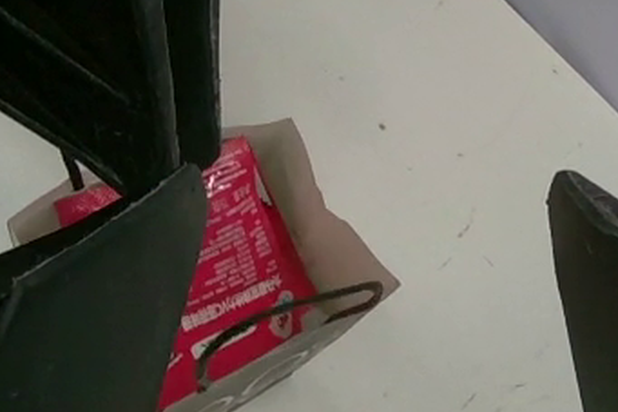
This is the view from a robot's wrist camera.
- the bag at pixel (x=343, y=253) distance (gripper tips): 19.4 cm
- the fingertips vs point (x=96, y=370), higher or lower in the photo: higher
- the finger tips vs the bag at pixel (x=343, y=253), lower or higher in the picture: higher
